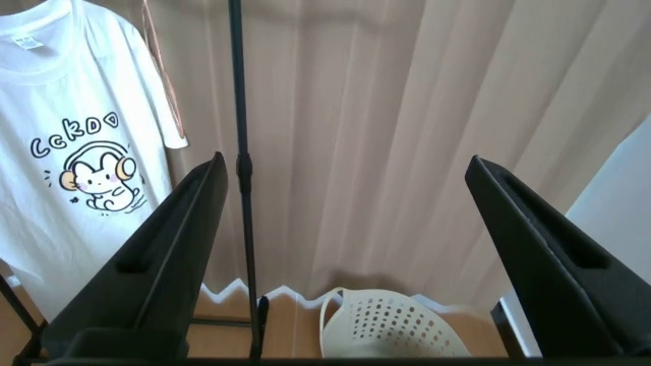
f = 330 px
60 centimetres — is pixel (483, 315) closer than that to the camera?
no
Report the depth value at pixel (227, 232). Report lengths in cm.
about 122.7 centimetres
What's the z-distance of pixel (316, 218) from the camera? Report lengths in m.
about 1.109 metres
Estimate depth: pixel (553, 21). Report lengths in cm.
about 72.9 centimetres
